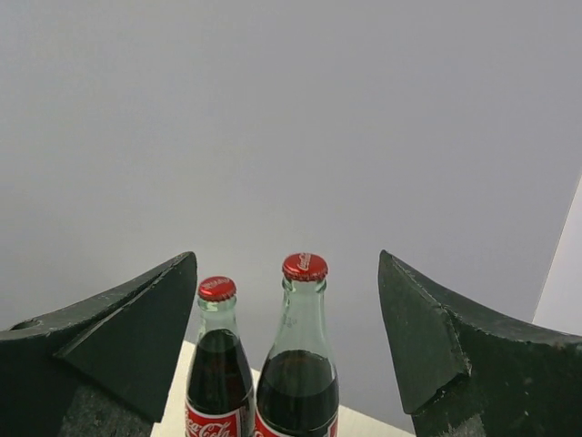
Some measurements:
estimated width of the red cap at <304, 268> = 2.7 centimetres
depth at the Coca-Cola bottle at <297, 393> = 23.6 centimetres
distance between the red cap at <304, 268> and the Coca-Cola bottle at <297, 393> = 8.8 centimetres
